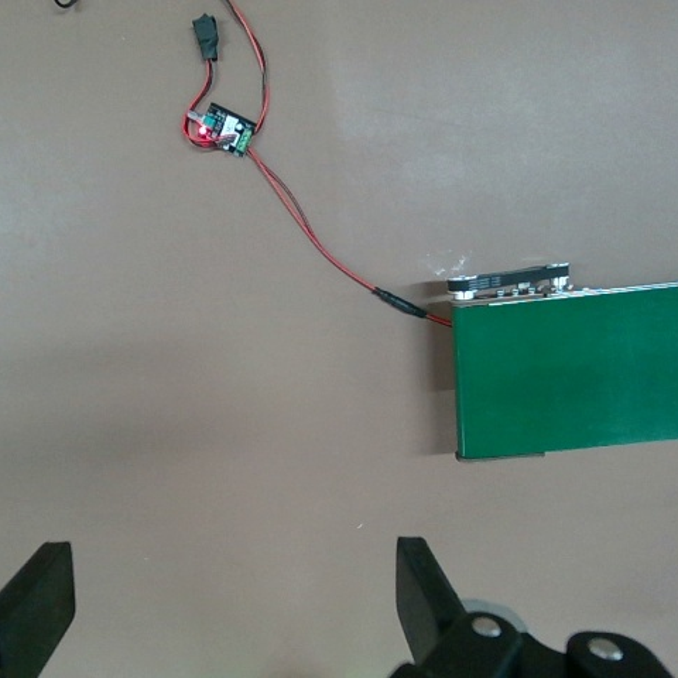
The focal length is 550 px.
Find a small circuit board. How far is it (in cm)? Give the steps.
Location: (222, 126)
Opposite edges: (202, 117), (249, 141)
Span in pixels = sqrt((249 - 202)**2 + (141 - 117)**2) = 53 px
True span ~ 5.0 cm
Distance = focal length * true span / span in pixels = 550 * 5.0 / 53 = 51.9 cm
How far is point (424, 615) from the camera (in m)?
0.12
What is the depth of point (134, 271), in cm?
56.7
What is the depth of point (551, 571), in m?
0.62
